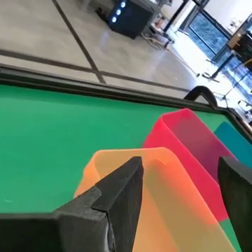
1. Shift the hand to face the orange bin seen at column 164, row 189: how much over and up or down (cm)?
0.3 cm left; 13.8 cm down
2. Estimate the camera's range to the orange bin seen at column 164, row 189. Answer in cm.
approximately 32.7 cm
